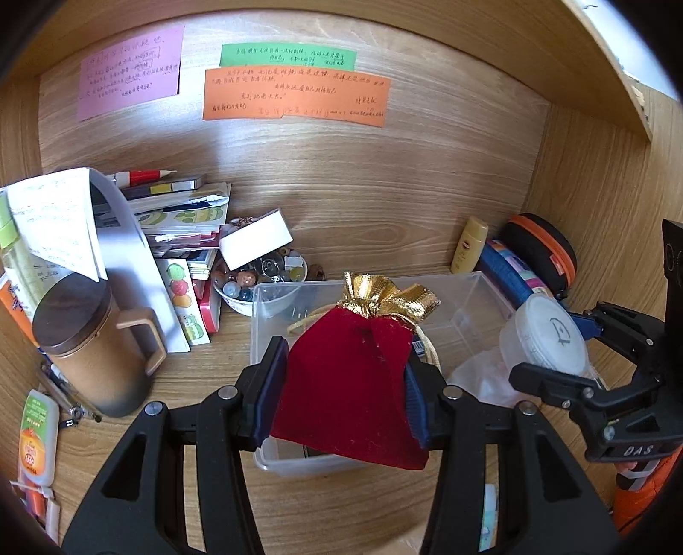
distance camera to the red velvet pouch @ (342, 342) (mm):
109
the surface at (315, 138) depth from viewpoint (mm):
267
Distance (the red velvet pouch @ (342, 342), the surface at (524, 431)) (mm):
79
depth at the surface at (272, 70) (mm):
203
